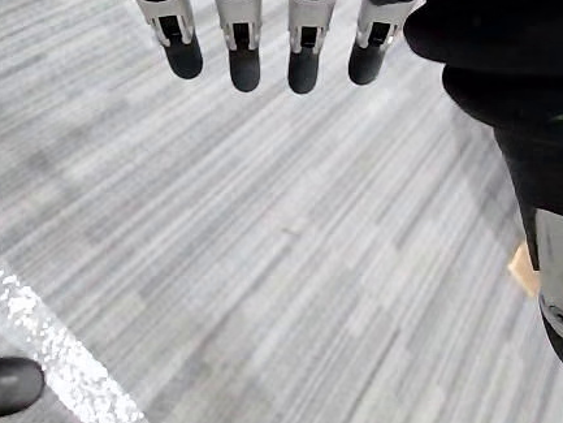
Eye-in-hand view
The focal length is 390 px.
What distance separates the spot at pixel (301,223) from the spot at pixel (225,20), in metres? Digits only. -> 0.551
i need the depth for the spot at pixel (200,102)
Report lengths in metres. Digits only. -> 0.642
Ranking the spot at pixel (301,223) and the spot at pixel (191,340) by distance from the camera, which comes out farther? -> spot at pixel (301,223)
dist the spot at pixel (432,56) to the spot at pixel (200,102), in metres? Digits only. -> 0.612
What's the range from the camera to the spot at pixel (328,242), in metres? Digits only. -> 0.700
